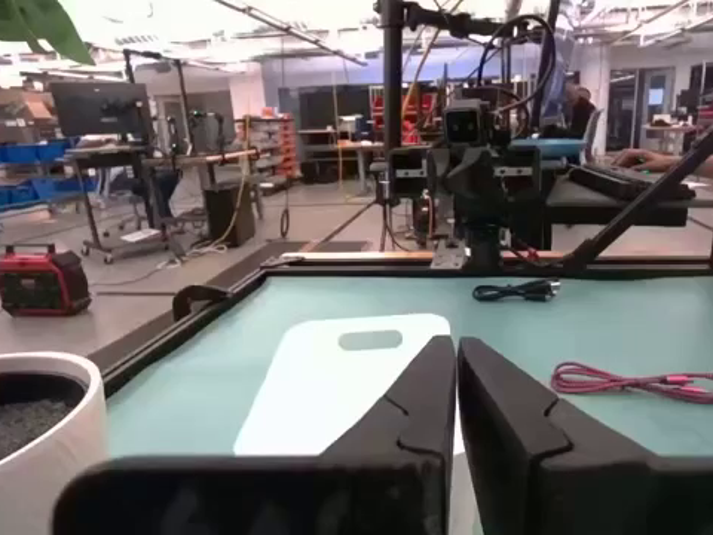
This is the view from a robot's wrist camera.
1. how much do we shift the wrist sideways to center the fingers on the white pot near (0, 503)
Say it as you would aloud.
Left sixteen centimetres.
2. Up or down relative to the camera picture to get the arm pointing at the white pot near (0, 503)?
Down.
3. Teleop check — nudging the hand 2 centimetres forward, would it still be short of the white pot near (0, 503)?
Yes.
